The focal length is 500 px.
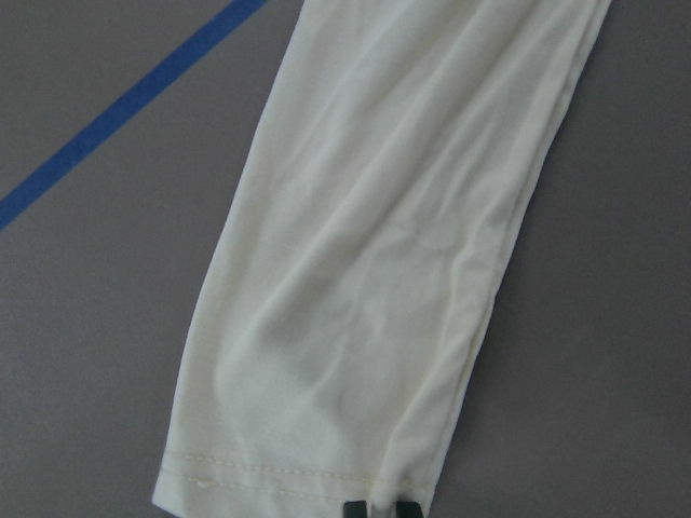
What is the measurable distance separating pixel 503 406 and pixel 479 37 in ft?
0.422

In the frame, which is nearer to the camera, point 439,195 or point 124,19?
point 439,195

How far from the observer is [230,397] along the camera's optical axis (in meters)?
0.170

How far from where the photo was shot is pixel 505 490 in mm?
163

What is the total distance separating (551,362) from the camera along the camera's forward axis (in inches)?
6.59

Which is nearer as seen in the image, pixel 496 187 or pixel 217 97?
pixel 496 187

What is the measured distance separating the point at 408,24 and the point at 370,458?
15.3cm

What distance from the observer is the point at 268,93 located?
19.1 cm

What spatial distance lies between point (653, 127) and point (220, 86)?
157 millimetres

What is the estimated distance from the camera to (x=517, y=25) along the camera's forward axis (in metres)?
0.177

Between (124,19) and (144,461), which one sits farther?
(124,19)

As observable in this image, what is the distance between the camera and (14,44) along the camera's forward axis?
204 millimetres

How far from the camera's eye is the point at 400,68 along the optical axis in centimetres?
18.1

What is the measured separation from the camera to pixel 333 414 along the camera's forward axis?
16.5 cm

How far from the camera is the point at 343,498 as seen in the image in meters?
0.163

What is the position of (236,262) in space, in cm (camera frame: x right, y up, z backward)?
(-3.9, 0.0, -17.8)

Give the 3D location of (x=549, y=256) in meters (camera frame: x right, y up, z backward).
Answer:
(0.069, 0.002, -0.172)

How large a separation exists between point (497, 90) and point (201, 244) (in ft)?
0.392

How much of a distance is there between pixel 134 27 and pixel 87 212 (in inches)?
3.01

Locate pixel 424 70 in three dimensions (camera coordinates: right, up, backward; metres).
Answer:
(0.028, 0.069, -0.180)

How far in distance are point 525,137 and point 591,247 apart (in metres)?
0.044
